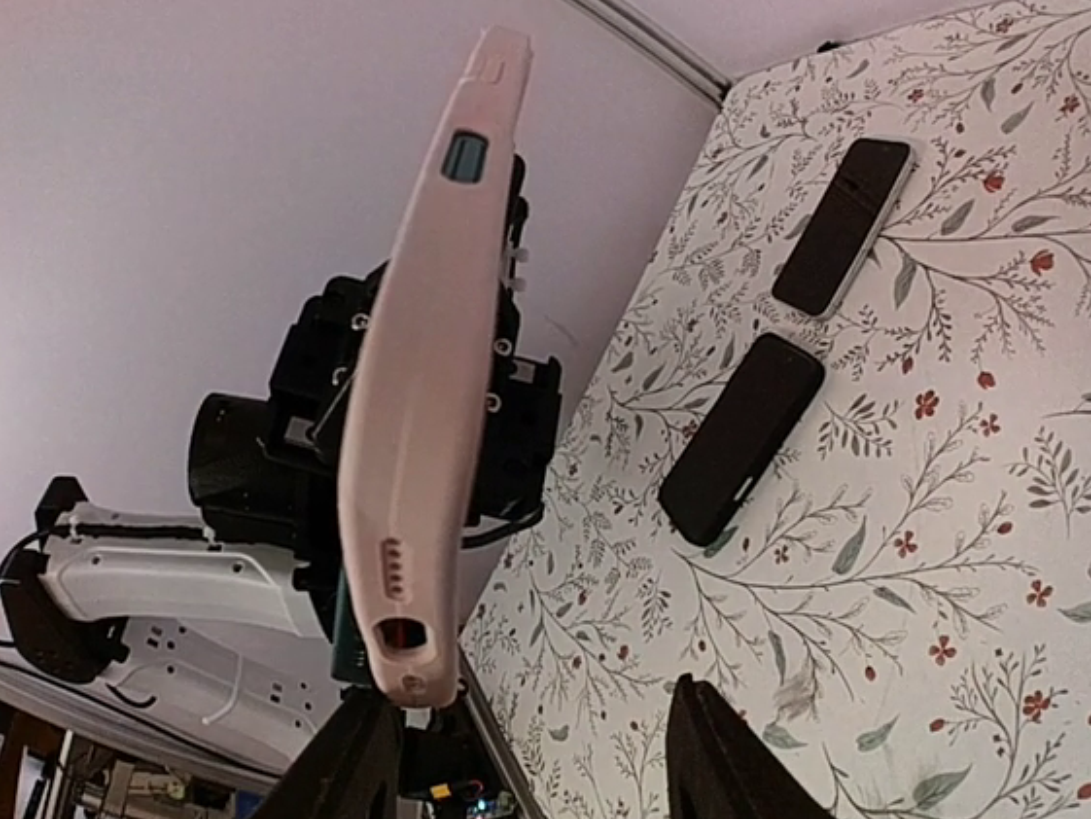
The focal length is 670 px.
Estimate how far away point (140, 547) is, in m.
0.325
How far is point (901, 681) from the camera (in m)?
0.263
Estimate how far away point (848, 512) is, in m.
0.341
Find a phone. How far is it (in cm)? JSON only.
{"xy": [767, 391], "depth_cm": 42.9}
